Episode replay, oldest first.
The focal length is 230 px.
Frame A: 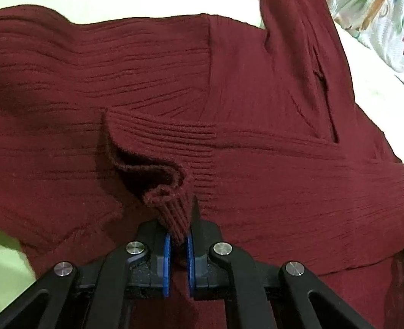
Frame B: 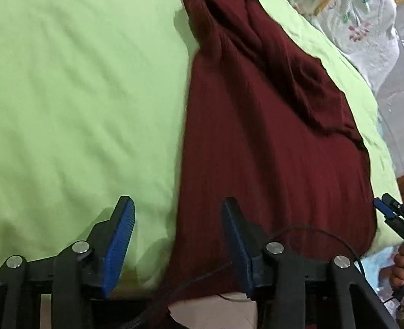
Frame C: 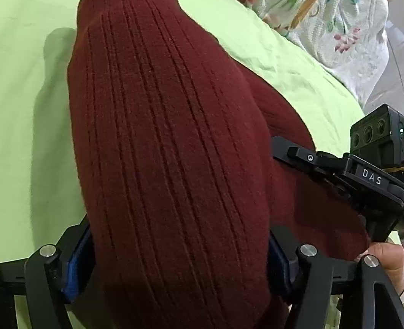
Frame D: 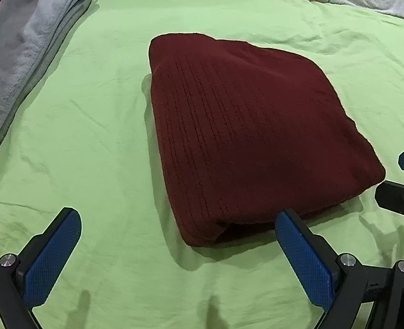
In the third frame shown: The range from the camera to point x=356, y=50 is 25.8 inches.
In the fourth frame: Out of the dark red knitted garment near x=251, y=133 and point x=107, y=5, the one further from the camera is point x=107, y=5.
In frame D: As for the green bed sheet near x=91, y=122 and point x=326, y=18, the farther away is point x=326, y=18.
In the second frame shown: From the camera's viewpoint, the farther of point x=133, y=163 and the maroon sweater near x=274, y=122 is the maroon sweater near x=274, y=122.
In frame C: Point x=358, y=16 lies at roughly 21.3 inches from the camera.
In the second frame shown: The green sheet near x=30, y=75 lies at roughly 4.7 inches from the camera.
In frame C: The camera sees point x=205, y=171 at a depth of 3.0 inches.
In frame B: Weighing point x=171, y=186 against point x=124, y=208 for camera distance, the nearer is point x=124, y=208.
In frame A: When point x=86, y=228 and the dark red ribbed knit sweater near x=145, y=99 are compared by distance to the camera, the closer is point x=86, y=228.
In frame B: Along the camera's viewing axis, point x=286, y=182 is 8.9 inches out.
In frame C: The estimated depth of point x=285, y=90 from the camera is 16.3 inches.
